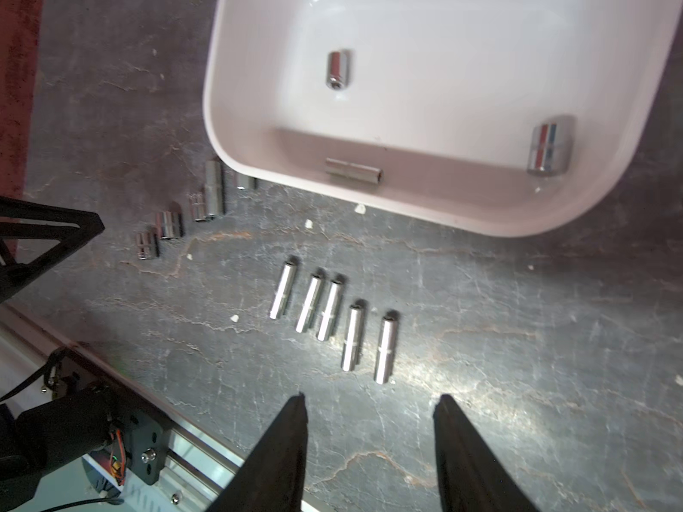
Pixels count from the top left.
**Does moving the fat socket near (551, 146) leftward, as the camera sees it, eat into the gap between it and the short socket near (338, 68)?**
yes

**If the picture were rotated 90 degrees to the right, would the fat socket near (551, 146) sit above or below the long socket near (353, 171)?**
below

